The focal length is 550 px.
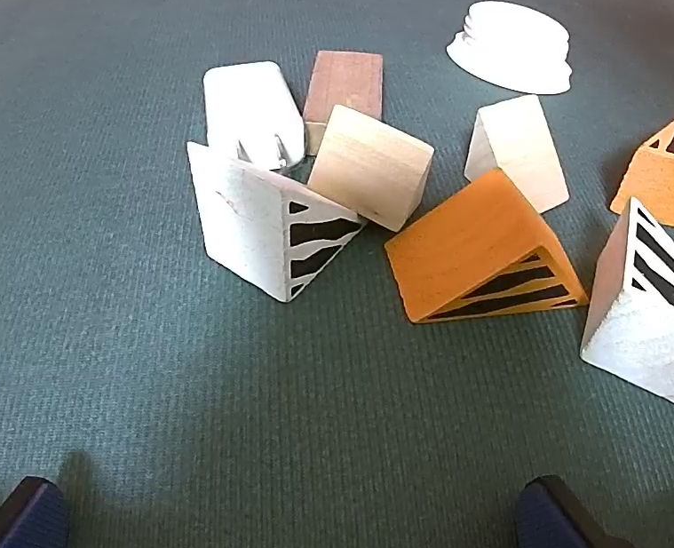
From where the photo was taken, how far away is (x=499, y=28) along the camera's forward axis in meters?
0.228

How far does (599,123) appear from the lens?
224 millimetres

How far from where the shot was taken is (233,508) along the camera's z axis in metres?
0.107

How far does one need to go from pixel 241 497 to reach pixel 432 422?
4.8cm

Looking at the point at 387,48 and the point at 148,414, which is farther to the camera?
the point at 387,48

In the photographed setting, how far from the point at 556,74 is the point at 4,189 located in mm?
242

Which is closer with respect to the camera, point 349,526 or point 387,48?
point 349,526

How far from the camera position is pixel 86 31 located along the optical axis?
270mm

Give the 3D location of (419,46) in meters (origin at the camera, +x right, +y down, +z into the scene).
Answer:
(0.043, -0.115, 0.257)

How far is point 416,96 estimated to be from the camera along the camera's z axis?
22.3 centimetres

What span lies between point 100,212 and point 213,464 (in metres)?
0.096

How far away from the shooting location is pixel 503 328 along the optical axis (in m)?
0.144

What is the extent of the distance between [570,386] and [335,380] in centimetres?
6.2

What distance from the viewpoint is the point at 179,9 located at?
28.5cm

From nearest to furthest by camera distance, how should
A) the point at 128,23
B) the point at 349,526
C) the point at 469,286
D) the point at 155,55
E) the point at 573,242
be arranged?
the point at 349,526
the point at 469,286
the point at 573,242
the point at 155,55
the point at 128,23

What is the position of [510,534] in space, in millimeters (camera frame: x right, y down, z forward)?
(39, 56, 106)

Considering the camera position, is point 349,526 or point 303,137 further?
point 303,137

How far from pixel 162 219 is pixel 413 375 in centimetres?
9.0

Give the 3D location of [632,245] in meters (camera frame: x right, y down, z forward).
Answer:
(0.076, -0.009, 0.127)

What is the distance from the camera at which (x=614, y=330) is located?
12.5 centimetres

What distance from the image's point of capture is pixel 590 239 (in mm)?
171

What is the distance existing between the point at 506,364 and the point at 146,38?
23.9cm

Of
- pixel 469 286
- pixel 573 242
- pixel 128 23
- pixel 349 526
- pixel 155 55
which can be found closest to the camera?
pixel 349 526
